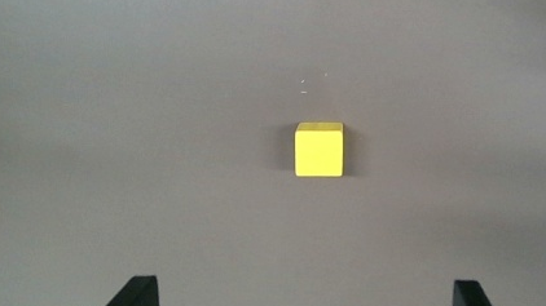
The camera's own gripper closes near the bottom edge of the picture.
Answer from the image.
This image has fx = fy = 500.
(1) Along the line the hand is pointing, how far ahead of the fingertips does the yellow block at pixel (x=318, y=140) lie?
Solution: 350 millimetres in the pointing direction.
